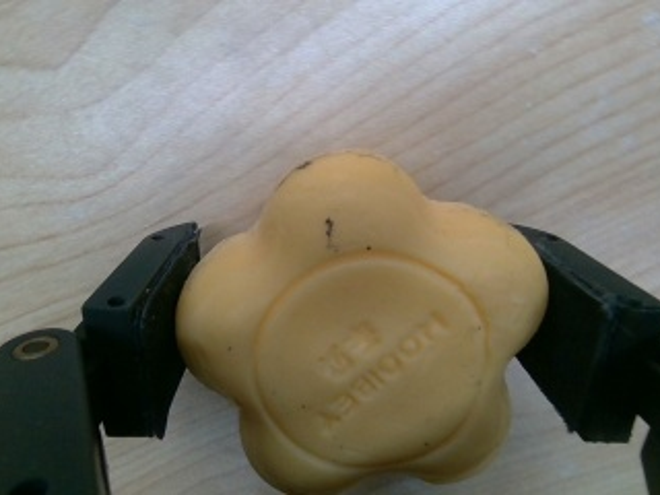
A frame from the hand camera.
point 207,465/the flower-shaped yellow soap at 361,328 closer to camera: the flower-shaped yellow soap at 361,328
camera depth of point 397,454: 66 mm
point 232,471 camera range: 118 mm
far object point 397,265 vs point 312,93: point 312,93
